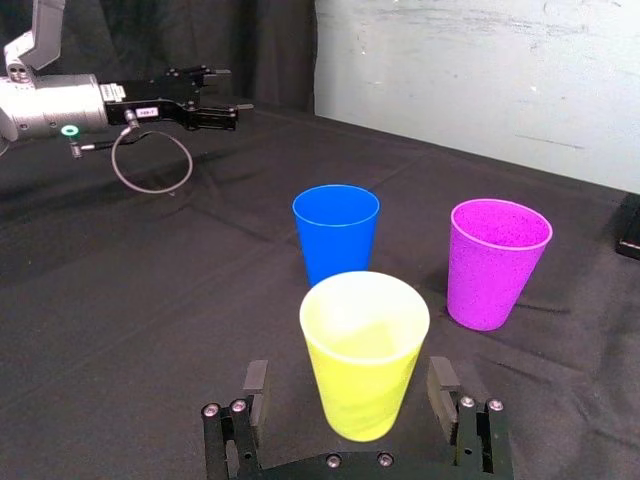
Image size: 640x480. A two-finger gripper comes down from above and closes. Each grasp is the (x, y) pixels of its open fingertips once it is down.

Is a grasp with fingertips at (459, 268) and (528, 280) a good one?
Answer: No

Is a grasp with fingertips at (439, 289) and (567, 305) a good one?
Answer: No

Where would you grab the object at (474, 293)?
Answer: [[430, 244], [557, 273]]

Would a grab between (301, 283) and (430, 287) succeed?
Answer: No

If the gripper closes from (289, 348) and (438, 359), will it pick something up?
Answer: Yes

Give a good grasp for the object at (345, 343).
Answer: [[285, 345], [443, 355]]

